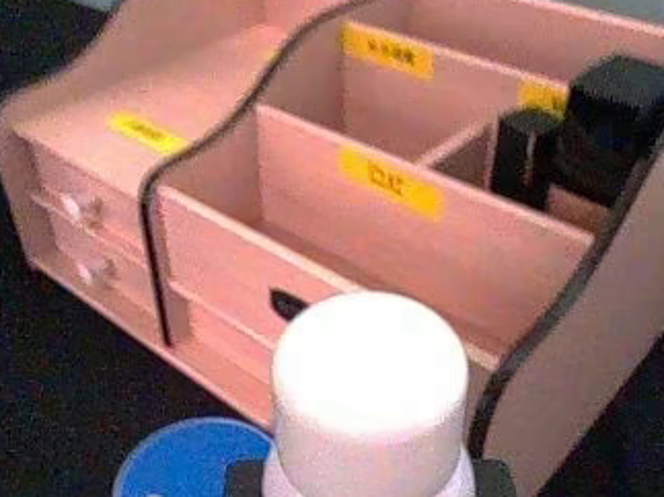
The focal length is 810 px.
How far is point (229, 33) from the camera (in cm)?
47.2
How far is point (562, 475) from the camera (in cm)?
31.7
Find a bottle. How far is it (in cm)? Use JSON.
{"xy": [369, 491], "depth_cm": 13.3}
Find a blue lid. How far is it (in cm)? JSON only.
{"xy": [167, 491], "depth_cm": 24.9}
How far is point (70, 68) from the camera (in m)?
0.402
